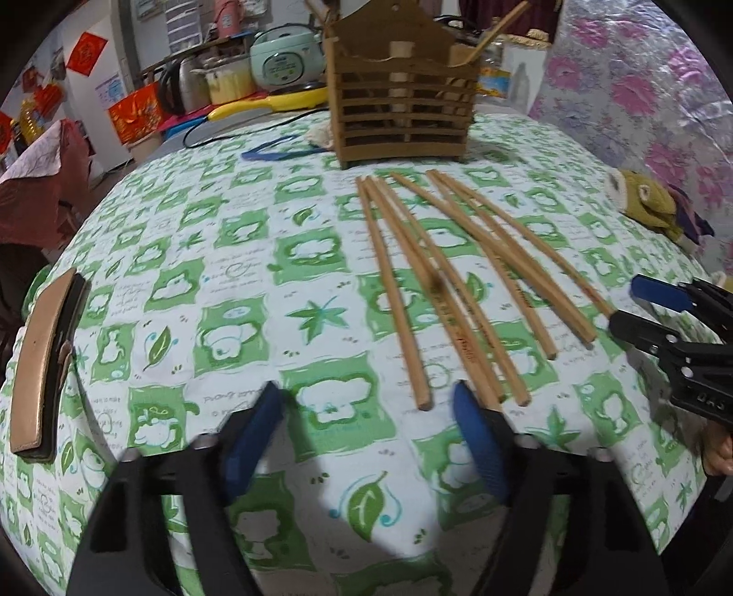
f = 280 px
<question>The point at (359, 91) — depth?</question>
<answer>about 0.197 m</answer>
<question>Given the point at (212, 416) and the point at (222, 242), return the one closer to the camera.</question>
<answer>the point at (212, 416)</answer>
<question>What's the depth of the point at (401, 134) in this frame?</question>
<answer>about 0.244 m</answer>
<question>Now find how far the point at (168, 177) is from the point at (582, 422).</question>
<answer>about 0.491 m</answer>
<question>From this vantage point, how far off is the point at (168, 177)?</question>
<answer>about 0.285 m</answer>
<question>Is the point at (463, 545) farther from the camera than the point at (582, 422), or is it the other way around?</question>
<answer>the point at (582, 422)</answer>
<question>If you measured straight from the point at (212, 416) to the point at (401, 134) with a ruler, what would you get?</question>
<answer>about 0.286 m</answer>
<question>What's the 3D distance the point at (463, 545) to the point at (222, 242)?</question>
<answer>about 0.230 m</answer>
